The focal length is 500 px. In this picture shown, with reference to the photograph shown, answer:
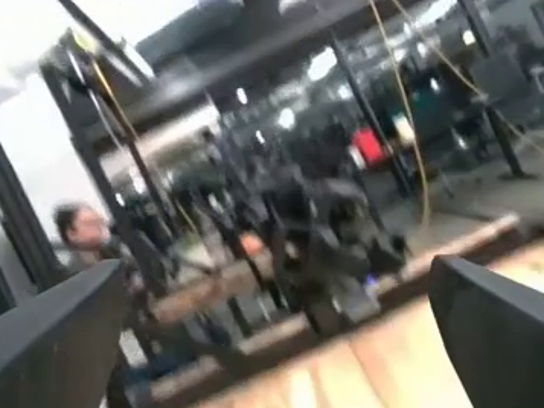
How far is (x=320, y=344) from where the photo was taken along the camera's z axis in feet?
2.575

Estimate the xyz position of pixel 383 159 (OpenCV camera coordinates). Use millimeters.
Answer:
(1011, -414, 4636)

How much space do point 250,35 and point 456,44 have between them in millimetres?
1988

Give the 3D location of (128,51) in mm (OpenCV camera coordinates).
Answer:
(-1068, -1140, 3641)

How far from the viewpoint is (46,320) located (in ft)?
0.240

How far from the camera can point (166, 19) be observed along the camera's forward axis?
4345 millimetres

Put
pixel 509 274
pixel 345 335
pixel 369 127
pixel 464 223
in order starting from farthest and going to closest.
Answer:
pixel 369 127 > pixel 464 223 > pixel 345 335 > pixel 509 274

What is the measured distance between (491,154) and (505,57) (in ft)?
3.071

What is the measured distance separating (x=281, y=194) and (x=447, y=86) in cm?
469.0

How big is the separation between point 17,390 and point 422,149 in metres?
5.142

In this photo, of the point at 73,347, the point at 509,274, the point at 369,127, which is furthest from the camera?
the point at 369,127

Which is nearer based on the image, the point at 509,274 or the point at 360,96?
the point at 509,274

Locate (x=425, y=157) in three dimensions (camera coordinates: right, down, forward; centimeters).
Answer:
(149.8, -45.7, 497.2)

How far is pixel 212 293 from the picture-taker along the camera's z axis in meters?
1.817

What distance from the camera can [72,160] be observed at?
3180mm

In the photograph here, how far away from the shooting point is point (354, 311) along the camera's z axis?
79.2 centimetres

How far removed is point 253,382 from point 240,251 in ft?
3.877

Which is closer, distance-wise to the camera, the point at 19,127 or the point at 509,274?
the point at 509,274

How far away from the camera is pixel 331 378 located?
0.666 meters

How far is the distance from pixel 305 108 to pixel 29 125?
262.2 cm

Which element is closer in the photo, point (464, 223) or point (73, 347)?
point (73, 347)

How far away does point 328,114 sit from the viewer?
4919 millimetres

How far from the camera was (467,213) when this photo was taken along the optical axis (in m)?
4.271
